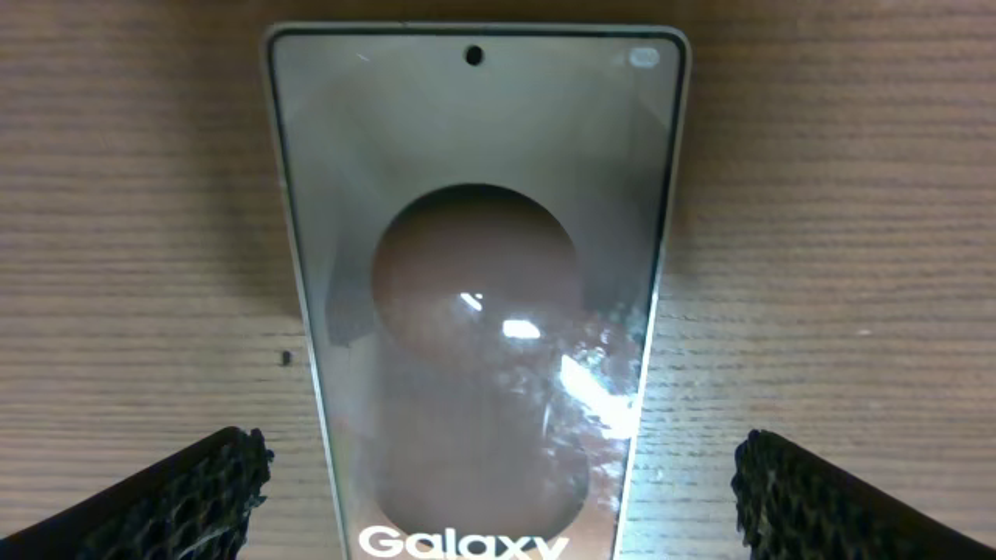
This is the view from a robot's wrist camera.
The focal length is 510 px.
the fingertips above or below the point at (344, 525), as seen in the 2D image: Above
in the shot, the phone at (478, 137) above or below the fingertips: Above
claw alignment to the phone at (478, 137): Left 4 millimetres, then up 54 millimetres
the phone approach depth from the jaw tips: 26 millimetres
